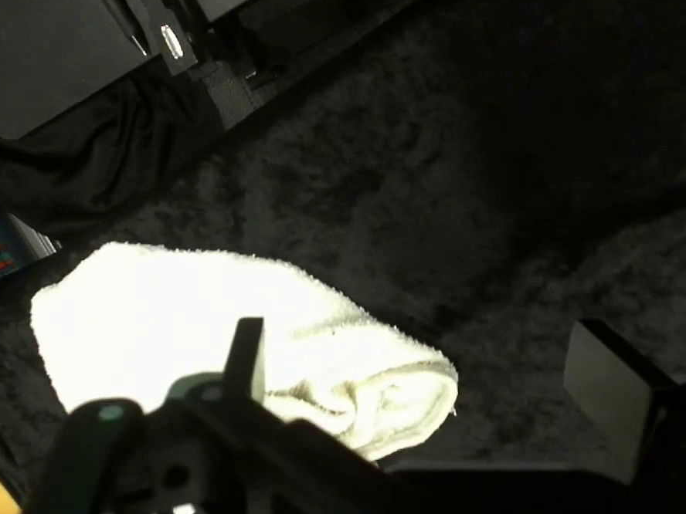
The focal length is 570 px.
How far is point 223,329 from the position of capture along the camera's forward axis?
306 millimetres

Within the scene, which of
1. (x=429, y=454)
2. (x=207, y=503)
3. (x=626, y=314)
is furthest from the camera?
(x=429, y=454)

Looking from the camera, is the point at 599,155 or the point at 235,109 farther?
the point at 235,109

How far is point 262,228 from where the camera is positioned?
12.11 inches

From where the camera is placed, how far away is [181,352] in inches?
12.46

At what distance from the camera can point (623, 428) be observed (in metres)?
0.136

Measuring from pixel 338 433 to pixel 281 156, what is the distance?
148mm

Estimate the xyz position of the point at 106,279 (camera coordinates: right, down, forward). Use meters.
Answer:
(-0.134, 0.013, 0.315)

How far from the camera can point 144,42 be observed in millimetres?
379

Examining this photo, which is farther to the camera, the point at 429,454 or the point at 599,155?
the point at 429,454

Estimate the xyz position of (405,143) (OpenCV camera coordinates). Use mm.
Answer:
(30, -56, 279)

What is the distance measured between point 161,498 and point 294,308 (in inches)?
7.49

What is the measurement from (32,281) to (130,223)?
0.087 metres

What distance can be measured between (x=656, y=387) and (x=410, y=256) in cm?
17.4

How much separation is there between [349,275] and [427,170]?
0.069 metres

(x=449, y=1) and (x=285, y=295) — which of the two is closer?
(x=449, y=1)

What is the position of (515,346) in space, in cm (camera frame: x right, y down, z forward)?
(8.9, 4.7, 30.0)

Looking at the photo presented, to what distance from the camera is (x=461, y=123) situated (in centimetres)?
27.1

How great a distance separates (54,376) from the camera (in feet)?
1.111

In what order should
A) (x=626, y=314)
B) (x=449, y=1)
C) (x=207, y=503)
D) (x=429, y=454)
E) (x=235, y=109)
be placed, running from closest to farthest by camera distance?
1. (x=207, y=503)
2. (x=449, y=1)
3. (x=626, y=314)
4. (x=429, y=454)
5. (x=235, y=109)

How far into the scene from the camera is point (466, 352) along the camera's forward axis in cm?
30.7

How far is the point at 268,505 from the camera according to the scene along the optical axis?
94 millimetres

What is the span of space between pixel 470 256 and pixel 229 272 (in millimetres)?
125
